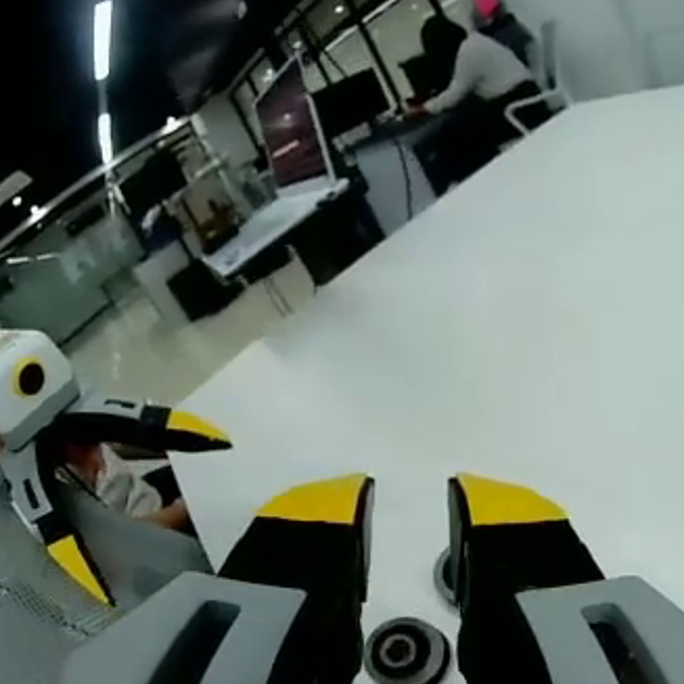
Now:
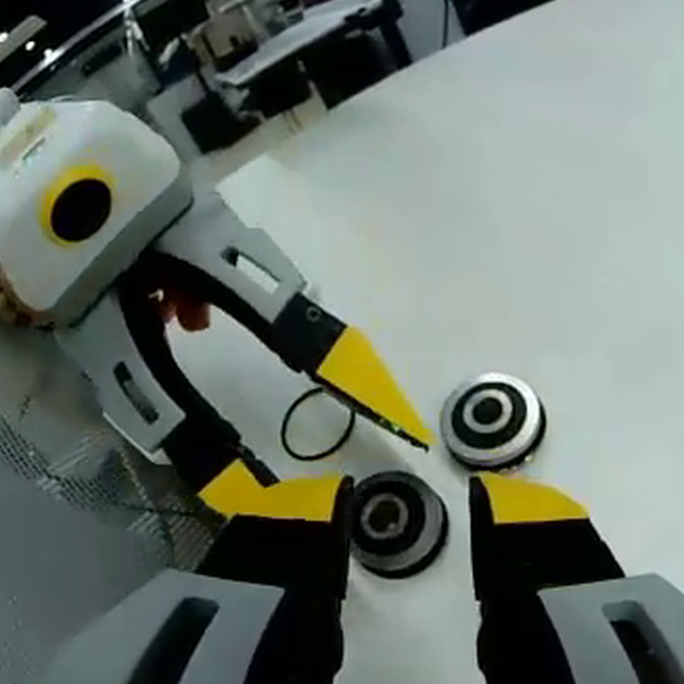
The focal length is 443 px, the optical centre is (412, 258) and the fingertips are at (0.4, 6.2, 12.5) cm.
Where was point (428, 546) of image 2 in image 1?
[434, 670]
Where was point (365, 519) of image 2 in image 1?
[382, 652]
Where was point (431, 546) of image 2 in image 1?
[436, 670]
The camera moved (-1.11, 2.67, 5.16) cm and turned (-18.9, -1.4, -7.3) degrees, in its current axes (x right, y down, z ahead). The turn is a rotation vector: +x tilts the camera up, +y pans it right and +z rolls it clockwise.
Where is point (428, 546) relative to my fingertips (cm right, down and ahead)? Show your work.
Match in image 1: (434, 670)
Lens distortion: too large to triangulate
Depth by eye: about 13.4 cm
Right of the camera: about 0.6 cm
Down from the camera: about 10.3 cm
Offset = (right, down, depth) - fingertips = (0.6, 10.3, 13.4) - (0.4, 6.2, 12.5) = (0.2, 4.1, 0.9) cm
If I closed now, would that point be between the fingertips? no
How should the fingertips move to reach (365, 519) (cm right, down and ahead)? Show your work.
Match in image 1: (382, 652)
Lens distortion: too large to triangulate
Depth by eye: about 14.7 cm
Right of the camera: about -1.8 cm
Down from the camera: about 9.9 cm
Offset = (right, down, depth) - fingertips = (-1.8, 9.9, 14.7) - (0.4, 6.2, 12.5) = (-2.2, 3.7, 2.2) cm
If I closed now, would that point be between the fingertips? no
